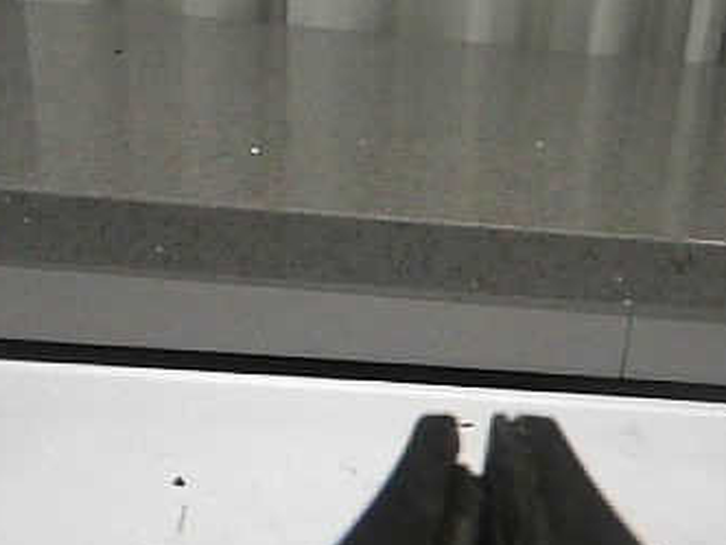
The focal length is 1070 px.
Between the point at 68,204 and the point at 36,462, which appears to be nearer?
the point at 36,462

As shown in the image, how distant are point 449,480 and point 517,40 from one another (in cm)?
111.3

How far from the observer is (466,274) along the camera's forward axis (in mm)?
575

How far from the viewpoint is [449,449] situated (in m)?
0.114

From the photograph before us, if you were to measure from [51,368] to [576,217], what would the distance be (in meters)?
0.294

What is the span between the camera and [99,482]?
49.8cm

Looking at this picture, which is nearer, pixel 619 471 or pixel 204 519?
pixel 204 519

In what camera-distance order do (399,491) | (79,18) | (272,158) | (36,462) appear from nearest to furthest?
1. (399,491)
2. (36,462)
3. (272,158)
4. (79,18)

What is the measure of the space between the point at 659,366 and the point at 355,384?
6.79 inches

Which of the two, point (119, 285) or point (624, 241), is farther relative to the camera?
point (119, 285)

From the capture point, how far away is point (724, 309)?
567mm

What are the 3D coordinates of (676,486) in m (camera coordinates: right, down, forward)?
(0.151, 0.104, 0.507)

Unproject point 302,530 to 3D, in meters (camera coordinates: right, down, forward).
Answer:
(-0.025, 0.109, 0.466)

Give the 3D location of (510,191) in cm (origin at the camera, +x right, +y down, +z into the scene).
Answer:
(8.7, -4.8, 62.6)

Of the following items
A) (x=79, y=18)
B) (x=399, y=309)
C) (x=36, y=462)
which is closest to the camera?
(x=36, y=462)

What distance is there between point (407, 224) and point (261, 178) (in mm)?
101

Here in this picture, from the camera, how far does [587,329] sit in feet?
1.941

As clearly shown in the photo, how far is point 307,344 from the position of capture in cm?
60.8

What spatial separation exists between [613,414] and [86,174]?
316 millimetres

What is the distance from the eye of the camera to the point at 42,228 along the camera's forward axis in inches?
23.05

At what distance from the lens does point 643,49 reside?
1.162 metres

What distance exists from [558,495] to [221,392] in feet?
1.617

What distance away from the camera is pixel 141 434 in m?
0.538
